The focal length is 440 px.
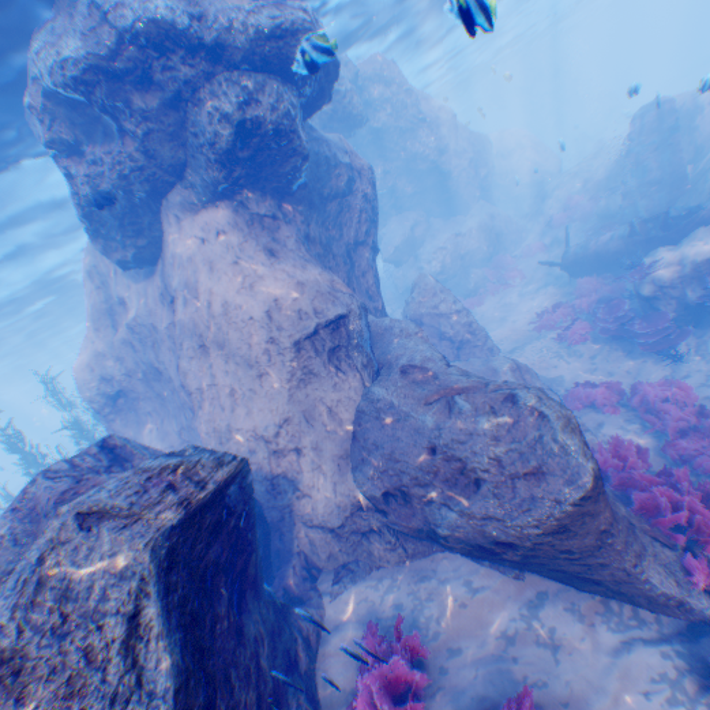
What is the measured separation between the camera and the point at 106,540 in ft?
12.7

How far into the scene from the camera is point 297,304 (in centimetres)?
861

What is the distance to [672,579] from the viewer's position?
5.48 metres

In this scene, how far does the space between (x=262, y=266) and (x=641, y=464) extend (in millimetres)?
8216

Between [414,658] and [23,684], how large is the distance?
414 cm

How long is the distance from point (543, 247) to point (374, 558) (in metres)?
21.0

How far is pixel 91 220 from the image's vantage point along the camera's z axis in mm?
10389

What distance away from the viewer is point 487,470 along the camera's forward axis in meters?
6.10

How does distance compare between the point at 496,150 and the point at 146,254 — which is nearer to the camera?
the point at 146,254

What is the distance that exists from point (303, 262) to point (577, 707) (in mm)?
8299

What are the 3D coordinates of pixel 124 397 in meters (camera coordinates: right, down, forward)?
(-6.95, 1.28, 13.76)

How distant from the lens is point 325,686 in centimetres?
588

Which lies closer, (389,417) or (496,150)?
(389,417)

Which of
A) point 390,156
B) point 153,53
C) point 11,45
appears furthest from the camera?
point 390,156

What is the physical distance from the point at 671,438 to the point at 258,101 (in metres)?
10.6

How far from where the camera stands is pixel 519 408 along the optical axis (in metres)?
6.25

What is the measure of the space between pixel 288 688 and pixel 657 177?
1961 cm

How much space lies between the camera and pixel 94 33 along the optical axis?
763 cm

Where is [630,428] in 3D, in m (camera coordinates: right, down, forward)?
(6.39, 1.70, 9.72)

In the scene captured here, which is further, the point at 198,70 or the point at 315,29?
the point at 315,29

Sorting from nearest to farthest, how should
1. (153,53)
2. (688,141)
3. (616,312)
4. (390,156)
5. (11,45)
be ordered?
(153,53) < (11,45) < (616,312) < (688,141) < (390,156)

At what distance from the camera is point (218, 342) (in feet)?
28.9

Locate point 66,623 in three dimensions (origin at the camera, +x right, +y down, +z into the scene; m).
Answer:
(-2.20, 2.05, 3.51)
